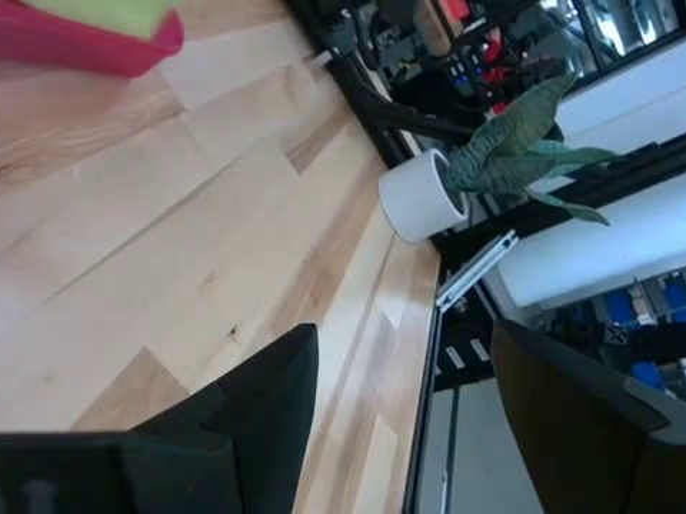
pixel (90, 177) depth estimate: 24.0 cm.
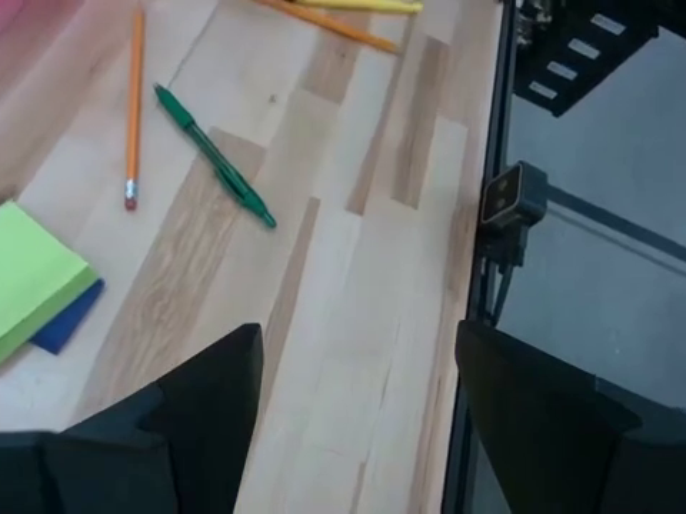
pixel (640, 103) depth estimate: 216.9 cm.
